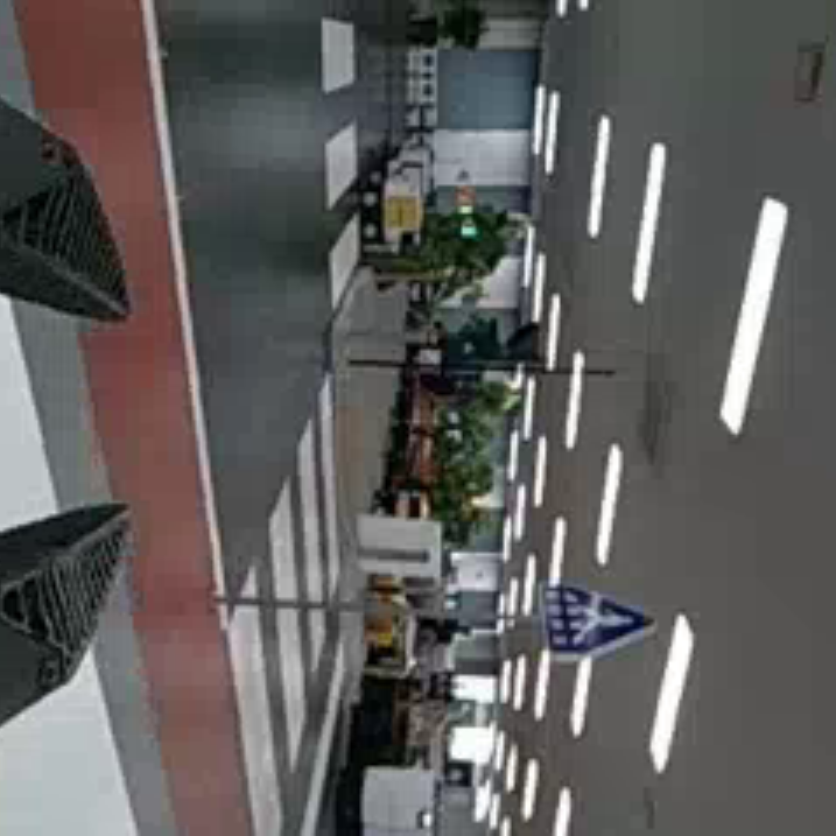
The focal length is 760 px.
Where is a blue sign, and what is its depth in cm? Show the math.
Pixel: (596, 624)
Edges: (547, 622), (652, 622)
Size in the image = 652 - 547 = 105 px
Real size ≈ 46.5 cm
Distance = focal length · real size / size in the image = 760 · 46.5 / 105 = 336.6 cm
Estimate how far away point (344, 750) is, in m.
8.84
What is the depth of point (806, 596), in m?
3.41
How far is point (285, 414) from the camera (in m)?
5.17
